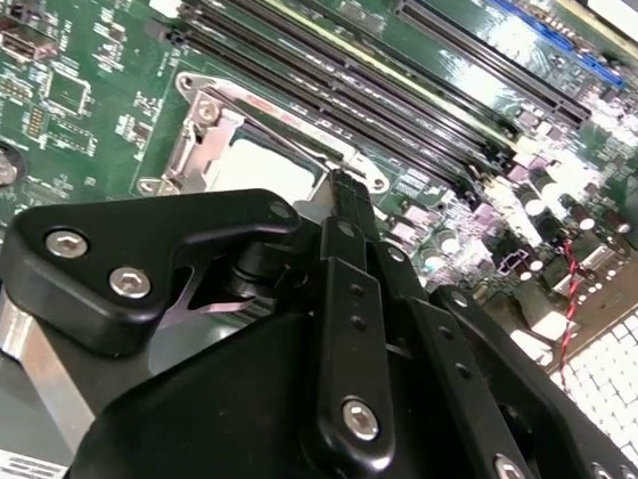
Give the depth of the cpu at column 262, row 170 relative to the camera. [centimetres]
19.6cm

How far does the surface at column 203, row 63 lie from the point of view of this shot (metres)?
0.179m

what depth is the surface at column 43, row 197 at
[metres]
0.217m

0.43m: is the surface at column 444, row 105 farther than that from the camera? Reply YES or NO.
NO

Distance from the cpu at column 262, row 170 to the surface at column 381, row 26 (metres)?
0.075m

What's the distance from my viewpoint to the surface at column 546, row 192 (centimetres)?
20.0cm

